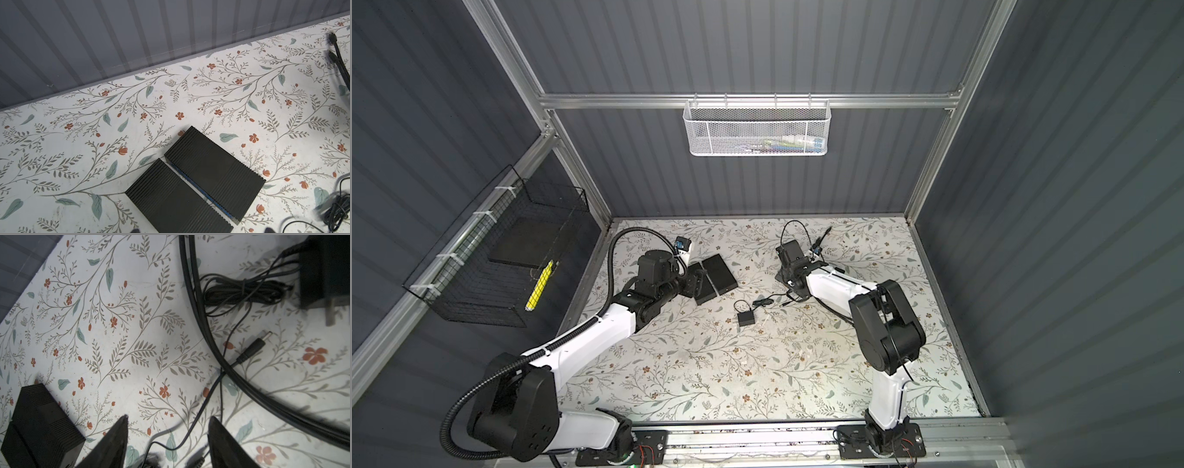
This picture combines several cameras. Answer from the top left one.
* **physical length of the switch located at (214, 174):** 13.7 centimeters
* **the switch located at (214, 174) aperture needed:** 6.6 centimeters
